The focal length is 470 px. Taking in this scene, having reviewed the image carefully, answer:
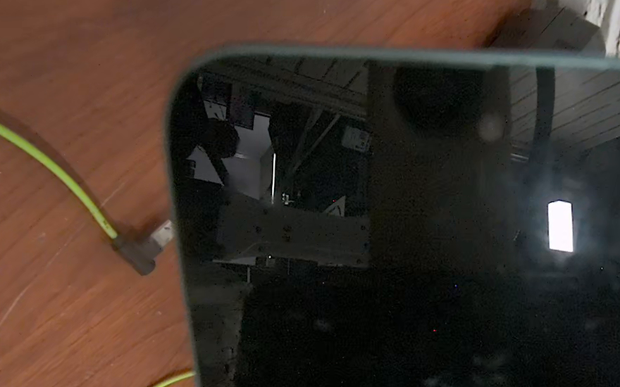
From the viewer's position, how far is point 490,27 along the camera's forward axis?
0.36 m

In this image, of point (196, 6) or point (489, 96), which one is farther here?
point (196, 6)

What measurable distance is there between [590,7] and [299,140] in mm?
416

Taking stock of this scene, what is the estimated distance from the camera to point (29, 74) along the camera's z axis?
0.531 feet

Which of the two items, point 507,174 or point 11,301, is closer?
point 507,174

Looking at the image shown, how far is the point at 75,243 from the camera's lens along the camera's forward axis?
7.30 inches

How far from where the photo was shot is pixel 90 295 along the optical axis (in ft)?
0.64

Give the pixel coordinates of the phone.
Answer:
(432, 384)

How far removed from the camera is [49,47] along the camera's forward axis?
16.3cm

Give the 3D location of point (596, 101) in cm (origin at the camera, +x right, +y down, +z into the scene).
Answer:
(3.3, -1.0, 5.0)

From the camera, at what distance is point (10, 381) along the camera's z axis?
0.18 m

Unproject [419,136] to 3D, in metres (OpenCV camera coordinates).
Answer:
(0.014, -0.006, 0.058)

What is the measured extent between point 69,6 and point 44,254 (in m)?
0.07

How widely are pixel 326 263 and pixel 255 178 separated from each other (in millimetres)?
13

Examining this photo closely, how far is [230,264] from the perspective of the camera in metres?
0.07

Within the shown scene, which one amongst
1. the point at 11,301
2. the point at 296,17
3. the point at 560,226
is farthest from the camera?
the point at 296,17

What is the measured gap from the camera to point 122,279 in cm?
20.3

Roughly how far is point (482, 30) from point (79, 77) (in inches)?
11.14
